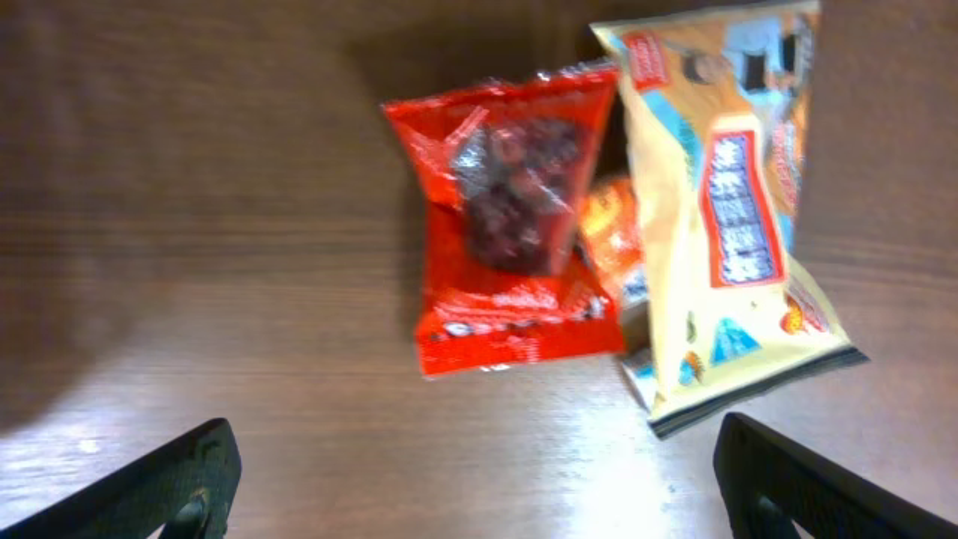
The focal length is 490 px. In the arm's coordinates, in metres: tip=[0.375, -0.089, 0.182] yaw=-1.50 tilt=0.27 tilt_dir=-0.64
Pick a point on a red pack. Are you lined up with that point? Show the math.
Red pack: pixel (500, 139)
Spot straight below the gripper: (420, 245)
Gap right in the image ≈ 0.036 m
Gap up in the image ≈ 0.059 m
Image right, in the arm's axes = (cos(yaw), sin(yaw)) = (cos(-1.50), sin(-1.50)) = (0.071, -0.997)
Image up, in the arm's axes = (-sin(yaw), cos(yaw)) = (0.997, 0.071)
Move = gap right * image right + gap up * image up = 0.036 * (0.071, -0.997) + 0.059 * (0.997, 0.071) = (0.061, -0.032) m
New position = tip + move = (0.375, -0.089) + (0.061, -0.032) = (0.436, -0.121) m
Distance to move = sqrt(0.061^2 + (-0.032)^2) = 0.069 m
Lined up (within 0.02 m)? 0.069 >= 0.02, so no
